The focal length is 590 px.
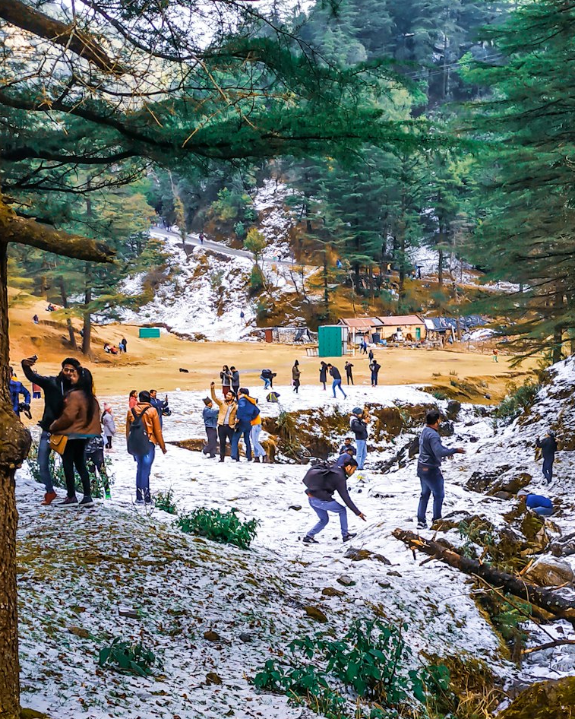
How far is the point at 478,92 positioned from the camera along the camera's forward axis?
7235 centimetres

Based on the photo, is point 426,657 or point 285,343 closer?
point 426,657

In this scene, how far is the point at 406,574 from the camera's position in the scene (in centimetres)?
784

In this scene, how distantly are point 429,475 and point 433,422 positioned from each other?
877mm

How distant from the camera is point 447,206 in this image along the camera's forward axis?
50.8 metres

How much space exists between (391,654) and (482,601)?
2766mm

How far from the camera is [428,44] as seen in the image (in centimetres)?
6704

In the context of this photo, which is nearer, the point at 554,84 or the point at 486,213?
the point at 554,84

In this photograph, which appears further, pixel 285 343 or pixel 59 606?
pixel 285 343

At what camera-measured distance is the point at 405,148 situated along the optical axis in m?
4.77

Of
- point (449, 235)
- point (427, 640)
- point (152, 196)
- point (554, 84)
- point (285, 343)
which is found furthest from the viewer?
point (152, 196)

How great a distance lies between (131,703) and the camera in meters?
3.79

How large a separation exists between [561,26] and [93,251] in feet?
46.0

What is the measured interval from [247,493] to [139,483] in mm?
3366

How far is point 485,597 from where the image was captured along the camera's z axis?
741 centimetres

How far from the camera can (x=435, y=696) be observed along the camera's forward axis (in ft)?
15.9

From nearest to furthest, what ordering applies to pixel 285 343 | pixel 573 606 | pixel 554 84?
pixel 573 606
pixel 554 84
pixel 285 343

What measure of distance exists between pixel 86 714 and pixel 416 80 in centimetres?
522

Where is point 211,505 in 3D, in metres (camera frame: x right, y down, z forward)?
(-1.44, 2.79, 11.31)

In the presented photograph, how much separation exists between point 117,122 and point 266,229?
60.4 metres

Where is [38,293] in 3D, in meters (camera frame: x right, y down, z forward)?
(-19.25, -5.07, 47.14)

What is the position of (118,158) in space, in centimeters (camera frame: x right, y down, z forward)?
(-129, -154, 467)

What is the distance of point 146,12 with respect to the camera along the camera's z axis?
4.48m
